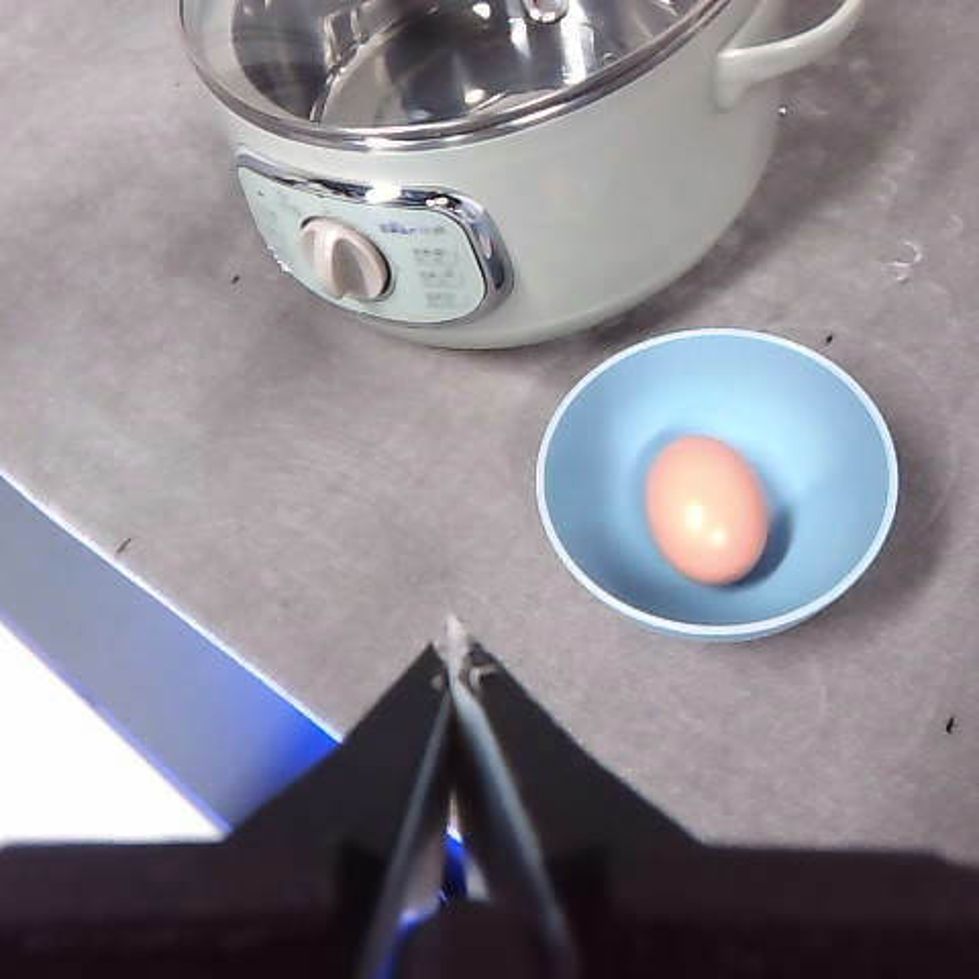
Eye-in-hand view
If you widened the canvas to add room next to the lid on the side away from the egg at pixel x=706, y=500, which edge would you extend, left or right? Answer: left
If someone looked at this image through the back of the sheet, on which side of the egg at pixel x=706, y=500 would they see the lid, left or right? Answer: right
